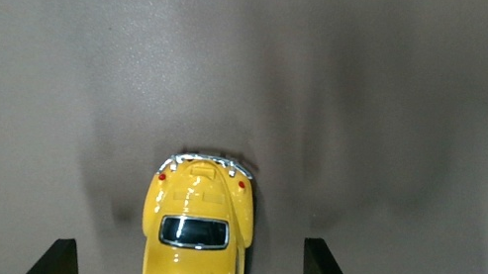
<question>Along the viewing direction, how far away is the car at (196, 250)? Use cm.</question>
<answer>14</answer>
